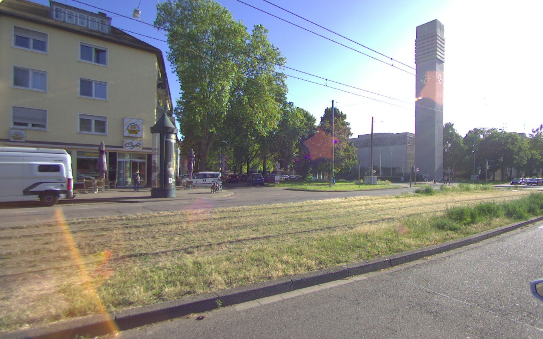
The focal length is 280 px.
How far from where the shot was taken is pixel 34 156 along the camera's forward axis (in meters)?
13.7

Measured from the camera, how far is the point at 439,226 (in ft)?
22.4

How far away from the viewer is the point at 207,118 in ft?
122

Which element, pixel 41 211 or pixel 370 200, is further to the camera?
pixel 370 200

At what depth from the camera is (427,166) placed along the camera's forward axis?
72094 mm

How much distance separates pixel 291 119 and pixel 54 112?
3872 centimetres

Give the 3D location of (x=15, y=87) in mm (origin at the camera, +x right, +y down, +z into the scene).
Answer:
(-19004, -5972, 20525)

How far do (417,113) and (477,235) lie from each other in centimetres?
7704

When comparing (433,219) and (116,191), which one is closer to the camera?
(433,219)

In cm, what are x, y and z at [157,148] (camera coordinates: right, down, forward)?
(-737, -142, 1773)

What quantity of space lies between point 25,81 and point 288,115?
3649cm

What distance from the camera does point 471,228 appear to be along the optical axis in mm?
6729

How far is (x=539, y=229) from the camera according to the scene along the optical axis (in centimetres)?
730

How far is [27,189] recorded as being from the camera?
44.3 ft

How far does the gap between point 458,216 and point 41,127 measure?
27153 mm

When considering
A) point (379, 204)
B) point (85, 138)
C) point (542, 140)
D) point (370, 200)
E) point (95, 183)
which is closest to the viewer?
point (379, 204)

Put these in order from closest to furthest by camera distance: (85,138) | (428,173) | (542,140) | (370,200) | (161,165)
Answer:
(370,200) → (161,165) → (85,138) → (542,140) → (428,173)

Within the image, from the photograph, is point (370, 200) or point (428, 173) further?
point (428, 173)

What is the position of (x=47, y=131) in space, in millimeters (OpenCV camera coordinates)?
(-17546, -2985, 21609)

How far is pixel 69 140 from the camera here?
22426 millimetres

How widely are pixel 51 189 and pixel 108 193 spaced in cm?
303

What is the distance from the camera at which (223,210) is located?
9537mm

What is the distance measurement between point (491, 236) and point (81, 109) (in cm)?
2732
